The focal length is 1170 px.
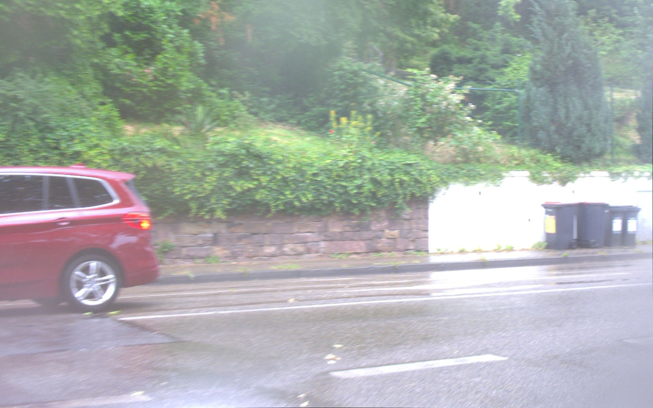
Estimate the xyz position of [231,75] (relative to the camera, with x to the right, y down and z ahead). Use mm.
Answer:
(-2152, -2869, 27033)

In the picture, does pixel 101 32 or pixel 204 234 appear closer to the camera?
pixel 204 234

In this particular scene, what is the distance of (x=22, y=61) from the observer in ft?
73.5

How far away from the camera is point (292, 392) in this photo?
8133 millimetres

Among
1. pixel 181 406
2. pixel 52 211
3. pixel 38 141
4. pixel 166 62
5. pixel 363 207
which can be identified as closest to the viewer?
pixel 181 406

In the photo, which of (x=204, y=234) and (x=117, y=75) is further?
(x=117, y=75)

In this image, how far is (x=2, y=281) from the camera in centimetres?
1200

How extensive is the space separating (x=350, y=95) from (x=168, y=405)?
20.0 metres

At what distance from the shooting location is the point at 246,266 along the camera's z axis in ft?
70.5

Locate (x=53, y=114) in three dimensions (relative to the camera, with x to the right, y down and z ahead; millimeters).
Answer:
(-4628, -1452, 19915)

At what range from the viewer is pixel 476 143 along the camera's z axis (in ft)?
81.5

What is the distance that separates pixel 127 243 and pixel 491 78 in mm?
21916

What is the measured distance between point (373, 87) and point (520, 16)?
17.0 meters

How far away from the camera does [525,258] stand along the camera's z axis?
999 inches

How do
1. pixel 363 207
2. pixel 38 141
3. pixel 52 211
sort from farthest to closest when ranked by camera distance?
pixel 363 207, pixel 38 141, pixel 52 211

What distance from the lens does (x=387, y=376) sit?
8523 mm

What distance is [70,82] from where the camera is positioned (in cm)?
2321

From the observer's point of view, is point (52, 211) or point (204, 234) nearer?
point (52, 211)

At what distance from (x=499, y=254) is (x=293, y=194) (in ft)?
17.3

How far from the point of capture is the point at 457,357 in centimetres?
932

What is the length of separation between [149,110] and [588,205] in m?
9.79

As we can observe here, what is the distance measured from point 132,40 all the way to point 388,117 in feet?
19.8

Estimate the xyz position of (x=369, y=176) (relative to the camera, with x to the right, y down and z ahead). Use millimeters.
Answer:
(897, -452, 22957)
